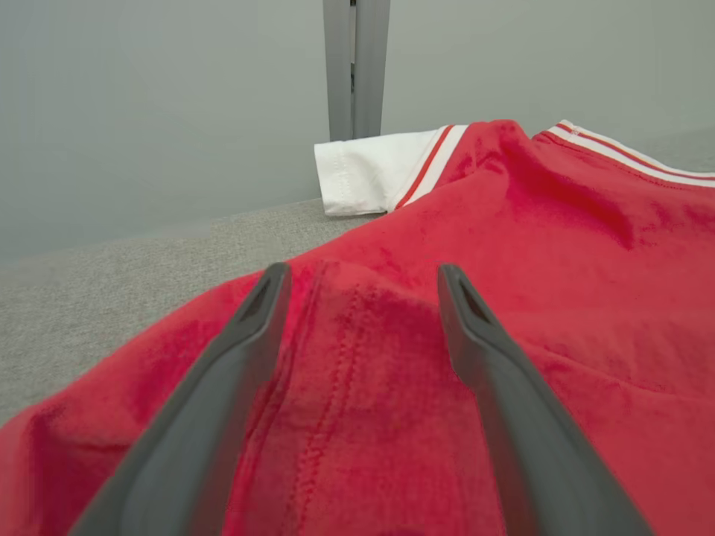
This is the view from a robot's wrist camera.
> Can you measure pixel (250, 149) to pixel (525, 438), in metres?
0.457
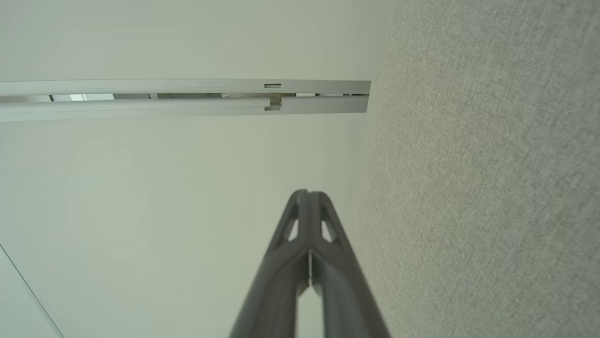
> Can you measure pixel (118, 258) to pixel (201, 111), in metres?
0.345
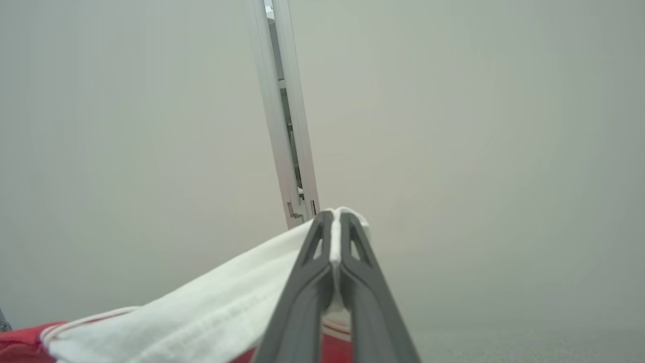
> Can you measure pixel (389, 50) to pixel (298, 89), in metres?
0.191
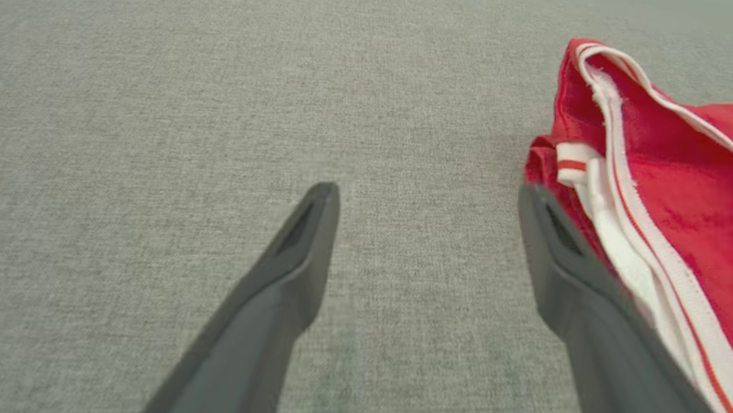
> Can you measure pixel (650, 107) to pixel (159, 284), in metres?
0.186
